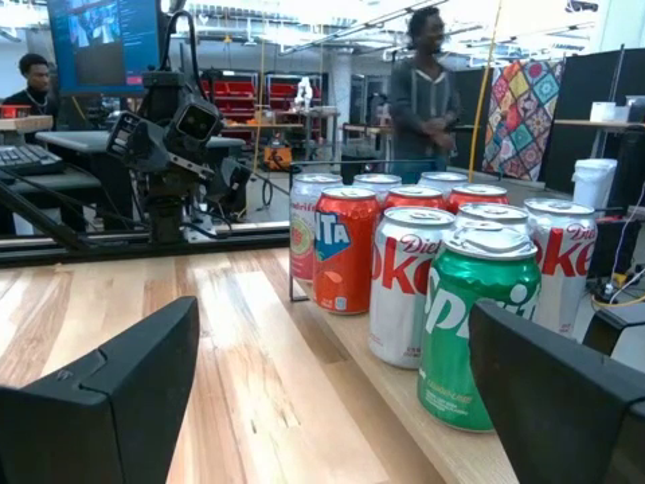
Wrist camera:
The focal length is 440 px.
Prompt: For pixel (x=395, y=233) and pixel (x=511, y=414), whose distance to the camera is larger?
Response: pixel (x=395, y=233)

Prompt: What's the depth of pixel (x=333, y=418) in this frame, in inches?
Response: 14.5 inches

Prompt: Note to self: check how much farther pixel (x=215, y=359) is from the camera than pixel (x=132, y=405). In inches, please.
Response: 14.9 inches

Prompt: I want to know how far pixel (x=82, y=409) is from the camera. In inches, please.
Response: 2.1 inches

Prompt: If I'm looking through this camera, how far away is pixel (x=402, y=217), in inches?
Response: 13.7 inches

